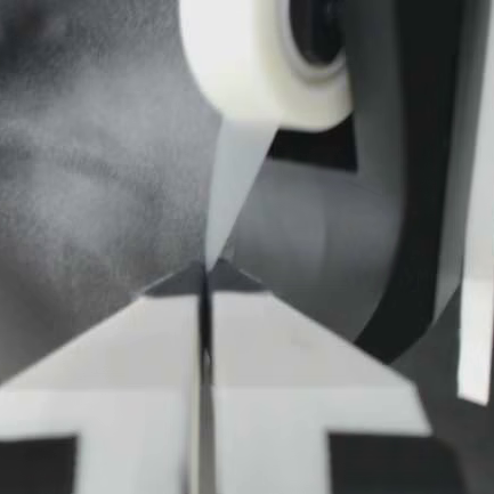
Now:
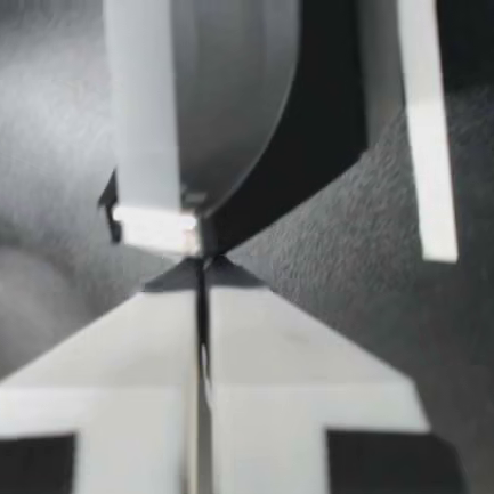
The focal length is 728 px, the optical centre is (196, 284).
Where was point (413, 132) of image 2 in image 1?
[471, 311]
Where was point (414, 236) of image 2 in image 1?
[457, 386]
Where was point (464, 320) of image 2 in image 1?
[488, 459]
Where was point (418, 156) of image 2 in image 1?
[471, 330]
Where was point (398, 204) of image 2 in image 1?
[447, 359]
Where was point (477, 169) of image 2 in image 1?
out of view
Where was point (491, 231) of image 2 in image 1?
out of view
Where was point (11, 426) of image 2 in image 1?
on the gripper
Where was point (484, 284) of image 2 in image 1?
out of view
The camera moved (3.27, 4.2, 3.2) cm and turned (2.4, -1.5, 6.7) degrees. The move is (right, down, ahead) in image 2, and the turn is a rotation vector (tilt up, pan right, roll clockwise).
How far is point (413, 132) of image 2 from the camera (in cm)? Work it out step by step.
Match in image 1: (471, 311)
Lens distortion: small
Without the rotation = (471, 311) rotated by (-2.4, 1.5, -6.7) degrees = (496, 308)
Parallax in y = 308 - 132 = 176 px
Pixels from centre = 308 - 284 = 24 px
Depth = (focal length × move down - pixels from centre × move ahead) / parallax = (728 × 4.2 - 24 × 3.2) / 176 = (3057.6 - 76.8) / 176 = 2980.8 / 176 = 16.9 cm
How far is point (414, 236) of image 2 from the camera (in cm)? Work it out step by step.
Match in image 1: (457, 386)
Lens distortion: small
Without the rotation = (457, 386) rotated by (-2.4, 1.5, -6.7) degrees = (492, 386)
Parallax in y = 386 - 236 = 150 px
Pixels from centre = 386 - 284 = 102 px
Depth = (focal length × move down - pixels from centre × move ahead) / parallax = (728 × 4.2 - 102 × 3.2) / 150 = (3057.6 - 326.4) / 150 = 2731.2 / 150 = 18.2 cm
